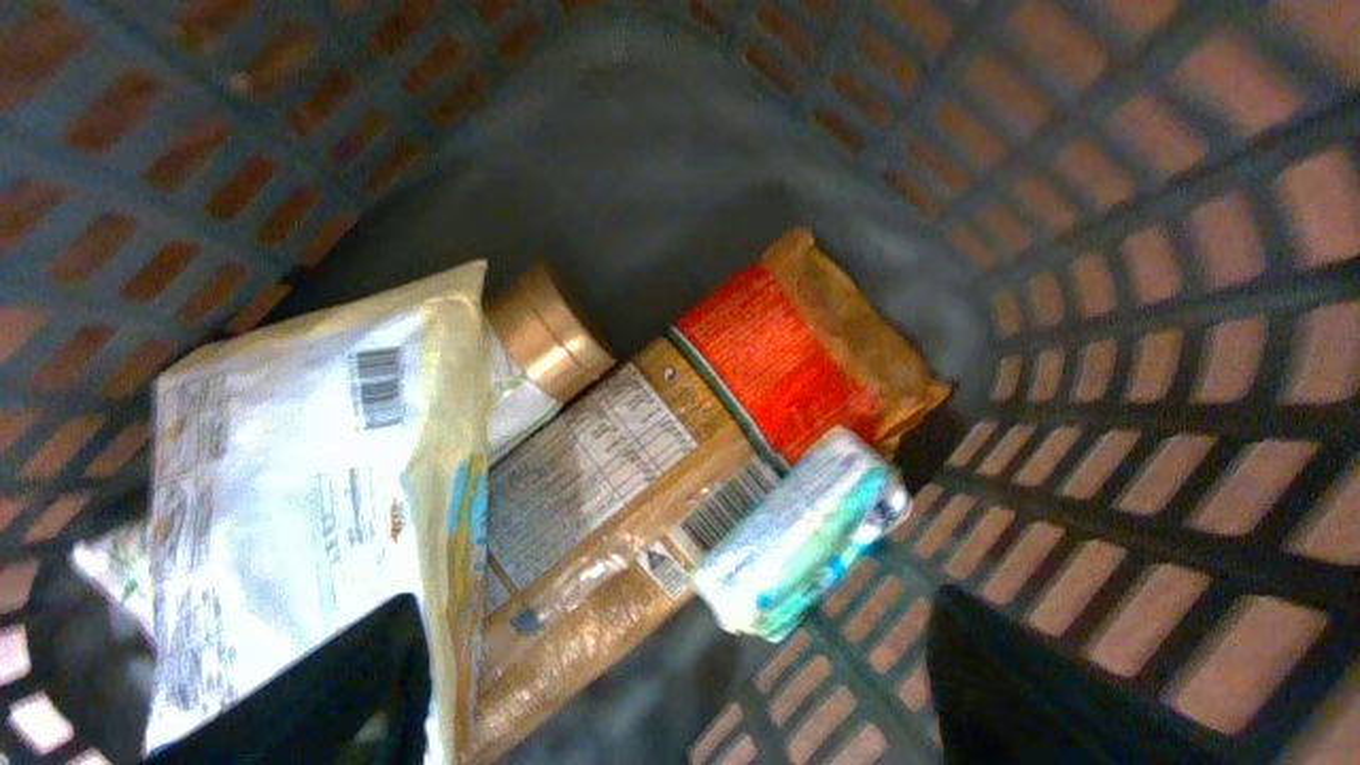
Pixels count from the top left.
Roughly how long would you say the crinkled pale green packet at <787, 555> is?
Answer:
Estimated 0.077 m.
